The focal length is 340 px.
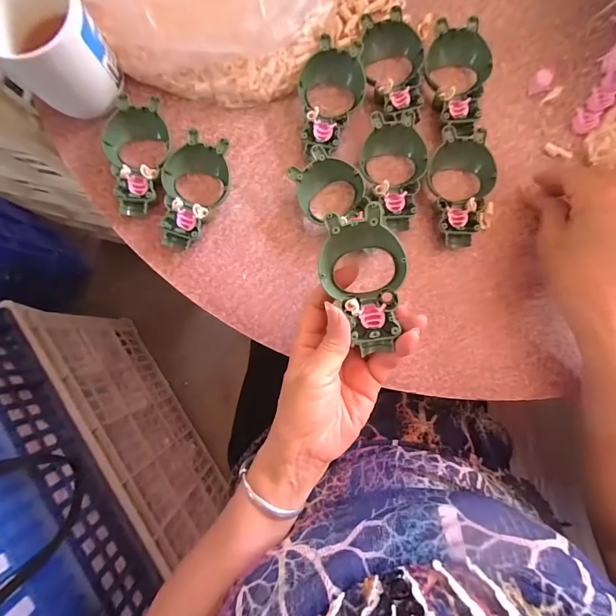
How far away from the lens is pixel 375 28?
0.309m

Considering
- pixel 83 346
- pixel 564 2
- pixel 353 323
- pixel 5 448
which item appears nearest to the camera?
pixel 353 323

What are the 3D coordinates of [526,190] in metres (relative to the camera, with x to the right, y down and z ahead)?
(0.206, -0.111, 0.319)

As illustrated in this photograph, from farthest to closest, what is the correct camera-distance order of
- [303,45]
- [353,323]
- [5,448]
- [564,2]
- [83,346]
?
1. [83,346]
2. [5,448]
3. [564,2]
4. [303,45]
5. [353,323]

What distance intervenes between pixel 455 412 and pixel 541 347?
121 millimetres

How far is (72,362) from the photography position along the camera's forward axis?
2.315 feet

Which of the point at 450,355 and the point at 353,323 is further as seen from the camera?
the point at 450,355

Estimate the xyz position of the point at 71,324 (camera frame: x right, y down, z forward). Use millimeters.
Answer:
(-549, 38, 787)

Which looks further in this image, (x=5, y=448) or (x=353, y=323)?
(x=5, y=448)

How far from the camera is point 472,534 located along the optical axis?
0.699ft

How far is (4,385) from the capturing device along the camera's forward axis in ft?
1.780

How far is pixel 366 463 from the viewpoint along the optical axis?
0.970ft

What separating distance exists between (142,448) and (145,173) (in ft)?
2.307

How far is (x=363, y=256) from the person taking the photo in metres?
0.319

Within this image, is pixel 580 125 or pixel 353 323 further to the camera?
pixel 580 125

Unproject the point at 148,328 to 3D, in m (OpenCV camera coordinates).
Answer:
(-0.503, 0.065, 1.072)

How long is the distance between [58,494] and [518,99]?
31.44 inches

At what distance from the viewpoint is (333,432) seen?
25.1cm

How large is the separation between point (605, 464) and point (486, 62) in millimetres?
359

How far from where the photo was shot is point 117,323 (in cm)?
96.9

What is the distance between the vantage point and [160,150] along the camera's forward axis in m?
0.323

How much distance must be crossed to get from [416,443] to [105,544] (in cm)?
55.2

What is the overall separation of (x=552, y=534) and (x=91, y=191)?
0.462 metres
